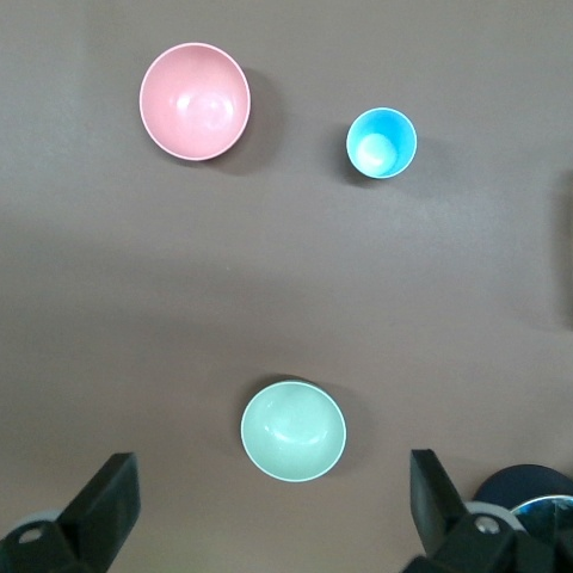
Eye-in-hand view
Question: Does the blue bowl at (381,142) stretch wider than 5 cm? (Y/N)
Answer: Y

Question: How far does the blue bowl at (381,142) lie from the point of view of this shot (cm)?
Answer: 57.0 cm or so.

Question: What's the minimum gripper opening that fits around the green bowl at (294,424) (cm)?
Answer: Close to 13.6 cm.

